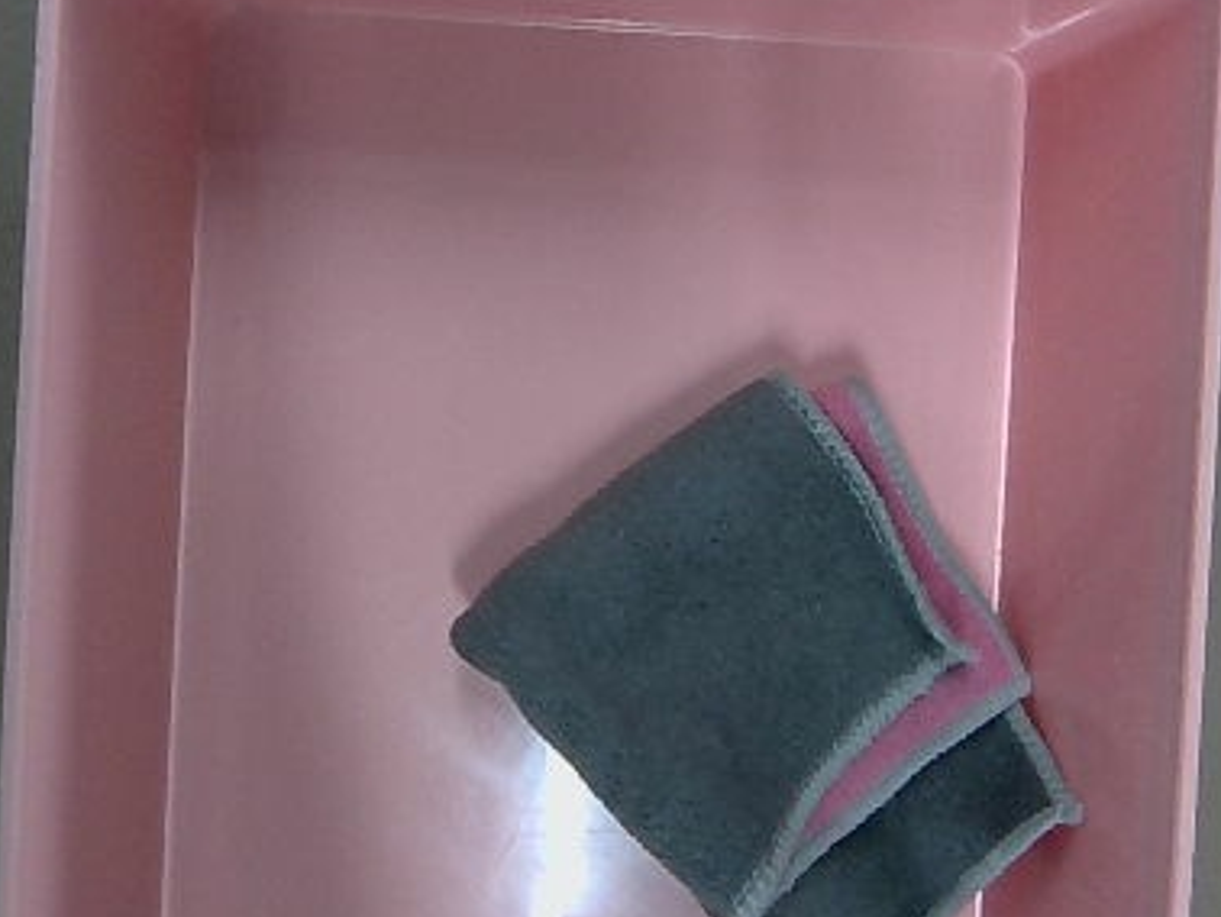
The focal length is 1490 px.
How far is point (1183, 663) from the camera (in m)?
0.32
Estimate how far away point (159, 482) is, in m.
0.38
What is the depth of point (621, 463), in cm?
40.7
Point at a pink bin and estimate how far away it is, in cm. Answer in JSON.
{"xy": [111, 508], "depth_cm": 34.8}
